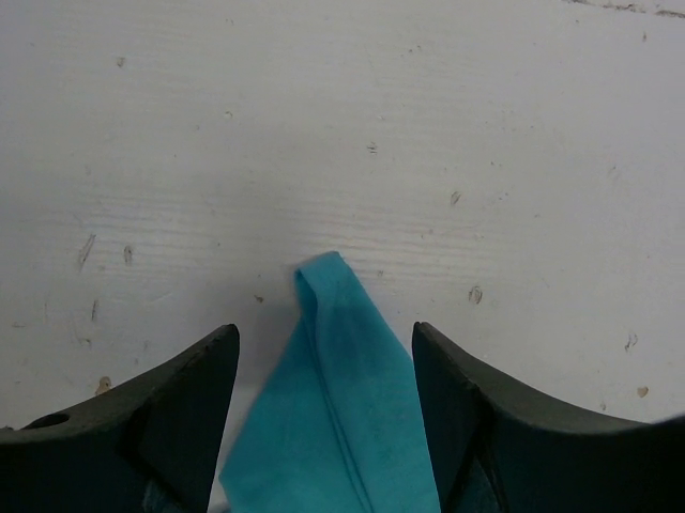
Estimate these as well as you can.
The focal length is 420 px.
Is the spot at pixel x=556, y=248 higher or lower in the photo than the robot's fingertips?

higher

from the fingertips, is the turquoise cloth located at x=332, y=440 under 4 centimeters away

no

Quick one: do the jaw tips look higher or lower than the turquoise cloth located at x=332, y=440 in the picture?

higher

